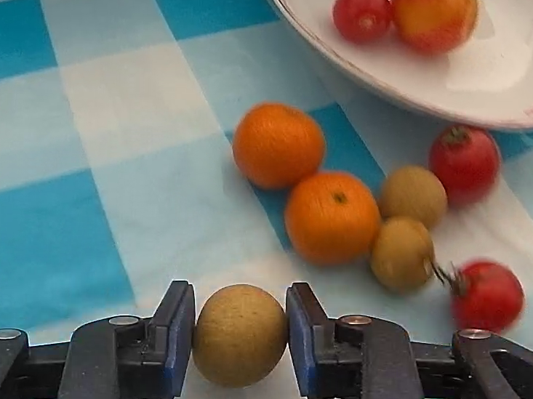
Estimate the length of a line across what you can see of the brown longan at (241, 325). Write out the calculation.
True size ≈ 2.9 cm
Endpoints: (237, 388), (244, 284)
Apparent size = sqrt((244 - 237)^2 + (388 - 284)^2) = 104 px
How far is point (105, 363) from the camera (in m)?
0.090
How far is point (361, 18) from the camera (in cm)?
23.6
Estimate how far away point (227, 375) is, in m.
0.138
